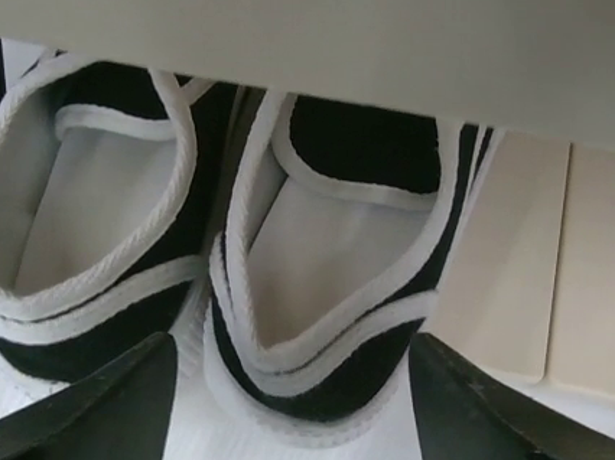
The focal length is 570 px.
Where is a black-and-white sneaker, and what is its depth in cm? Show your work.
Pixel: (352, 195)
Endpoints: (227, 221), (434, 302)
Size in the image = √((434 - 227)² + (302 - 221)²) = 222 px
Actual size ≈ 6.4 cm
Depth = focal length × actual size / size in the image = 570 × 6.4 / 222 = 16.4 cm
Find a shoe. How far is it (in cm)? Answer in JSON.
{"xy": [80, 241], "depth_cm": 20.2}
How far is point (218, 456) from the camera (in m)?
0.243
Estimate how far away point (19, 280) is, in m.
0.192
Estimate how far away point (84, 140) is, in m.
0.211
